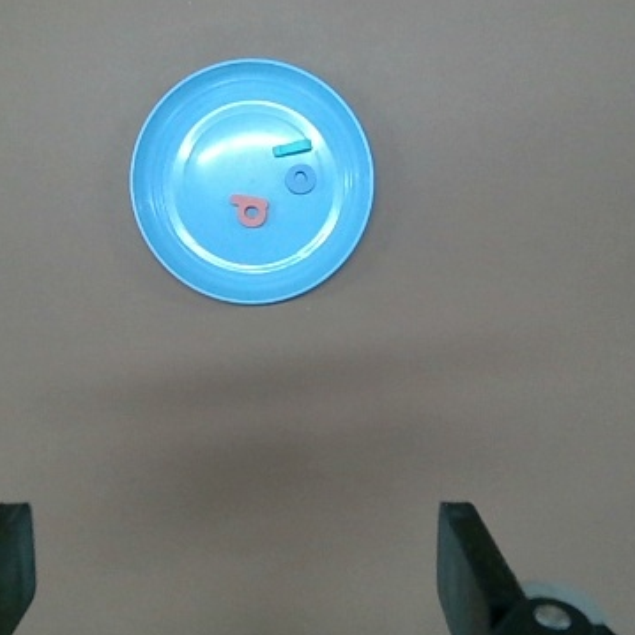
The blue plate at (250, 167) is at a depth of 57.3 cm.
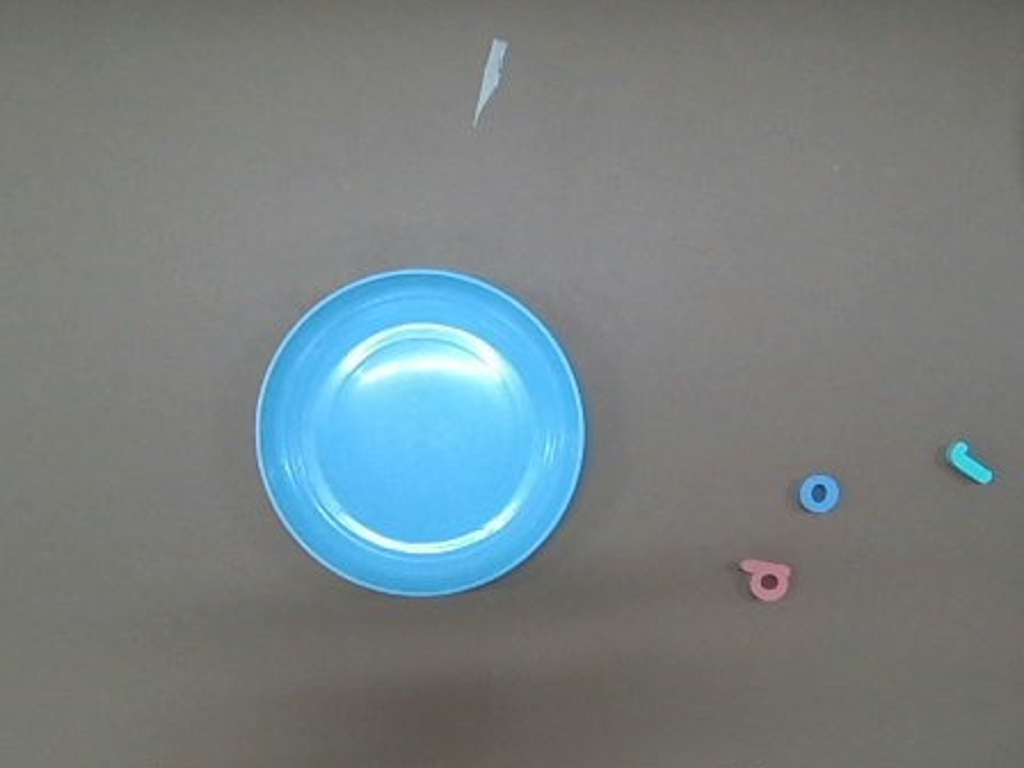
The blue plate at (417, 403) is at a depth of 55.2 cm.
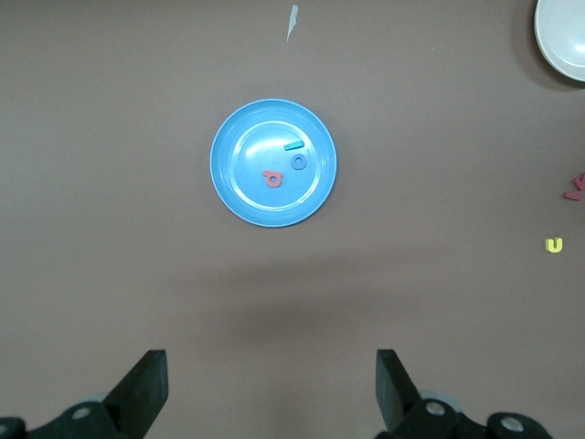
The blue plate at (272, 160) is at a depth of 56.9 cm.
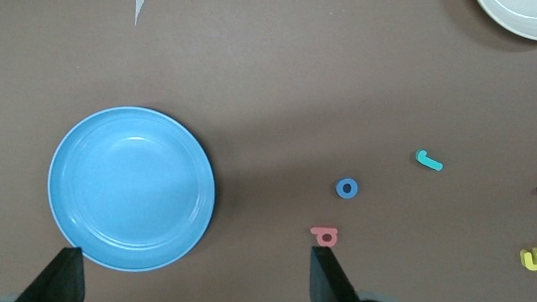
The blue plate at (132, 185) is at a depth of 46.6 cm.
